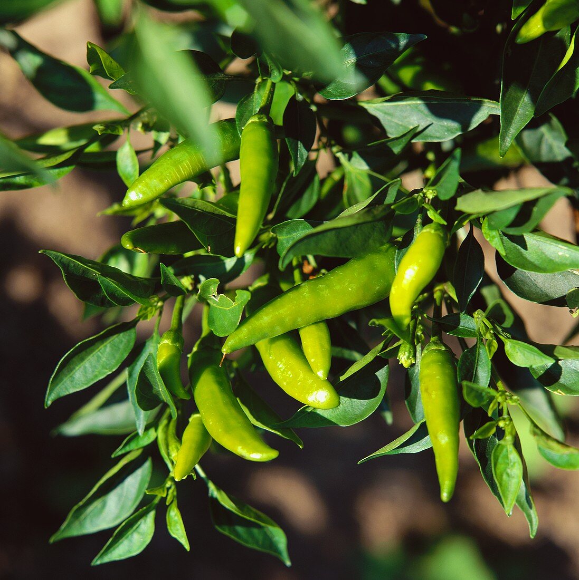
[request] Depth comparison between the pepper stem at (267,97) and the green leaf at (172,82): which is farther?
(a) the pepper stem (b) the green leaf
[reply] a
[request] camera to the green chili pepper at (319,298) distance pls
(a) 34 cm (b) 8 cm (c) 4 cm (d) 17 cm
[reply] a
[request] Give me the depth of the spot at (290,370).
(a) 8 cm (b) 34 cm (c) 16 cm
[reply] b
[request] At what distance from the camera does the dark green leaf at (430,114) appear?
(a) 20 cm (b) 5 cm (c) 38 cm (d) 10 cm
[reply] c
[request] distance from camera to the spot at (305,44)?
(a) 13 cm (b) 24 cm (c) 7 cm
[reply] b
